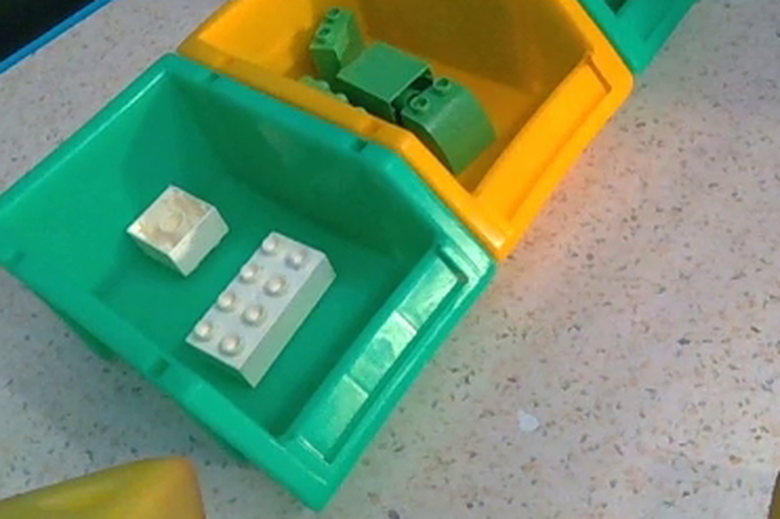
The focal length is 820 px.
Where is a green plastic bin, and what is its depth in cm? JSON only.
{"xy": [276, 167], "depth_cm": 39.3}
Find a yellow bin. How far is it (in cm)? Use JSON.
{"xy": [497, 24], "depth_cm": 41.4}
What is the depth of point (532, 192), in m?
0.358
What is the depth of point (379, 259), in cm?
38.5
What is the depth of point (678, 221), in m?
0.376
